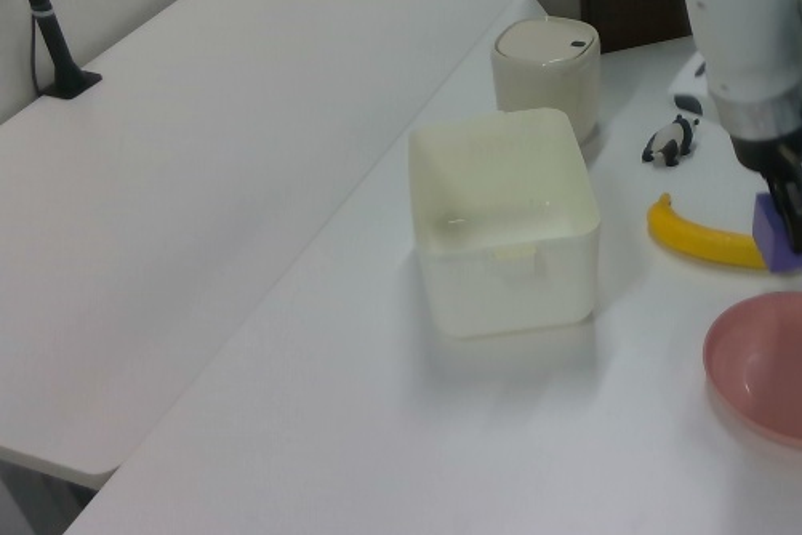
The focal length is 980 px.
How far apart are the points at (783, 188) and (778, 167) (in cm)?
2.6
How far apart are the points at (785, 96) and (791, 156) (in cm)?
7.9
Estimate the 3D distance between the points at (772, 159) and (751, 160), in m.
0.021
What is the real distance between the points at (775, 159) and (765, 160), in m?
0.009
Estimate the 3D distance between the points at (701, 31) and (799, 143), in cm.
15.7
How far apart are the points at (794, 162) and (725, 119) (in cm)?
8.0
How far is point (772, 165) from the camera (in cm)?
87.9
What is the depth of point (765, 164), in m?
0.880
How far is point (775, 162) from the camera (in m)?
0.876
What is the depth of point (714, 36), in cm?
77.5
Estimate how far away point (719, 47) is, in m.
0.781
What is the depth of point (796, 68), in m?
0.805
